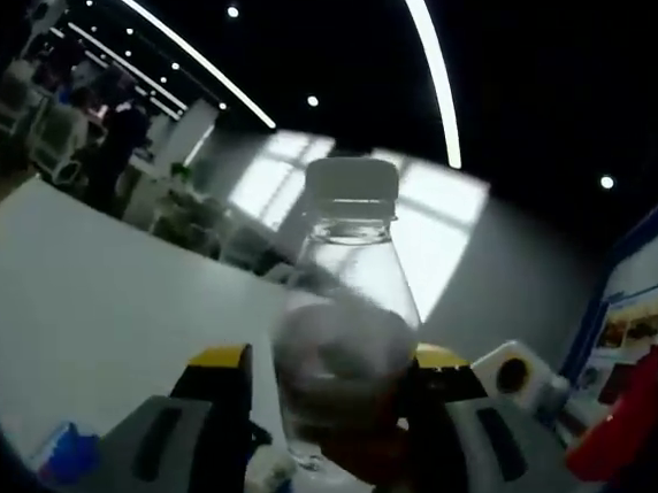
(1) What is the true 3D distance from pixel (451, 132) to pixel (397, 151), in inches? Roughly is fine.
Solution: Around 49 inches.
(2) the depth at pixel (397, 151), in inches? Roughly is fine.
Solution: Around 120 inches.
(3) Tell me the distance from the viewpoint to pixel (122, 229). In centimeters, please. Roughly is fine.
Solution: Around 72 centimeters.
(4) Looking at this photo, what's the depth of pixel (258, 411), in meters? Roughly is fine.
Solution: Around 0.41 meters.
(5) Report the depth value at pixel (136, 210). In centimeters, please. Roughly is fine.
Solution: Around 233 centimeters.
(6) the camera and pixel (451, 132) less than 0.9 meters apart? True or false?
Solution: False.
